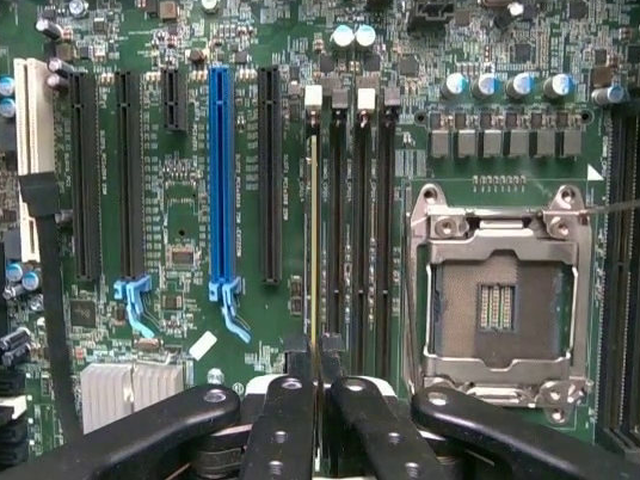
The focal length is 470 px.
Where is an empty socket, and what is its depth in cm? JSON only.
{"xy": [500, 302], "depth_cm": 19.7}
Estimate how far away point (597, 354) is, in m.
0.20
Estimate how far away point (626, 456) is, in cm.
18.4
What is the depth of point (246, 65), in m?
0.20
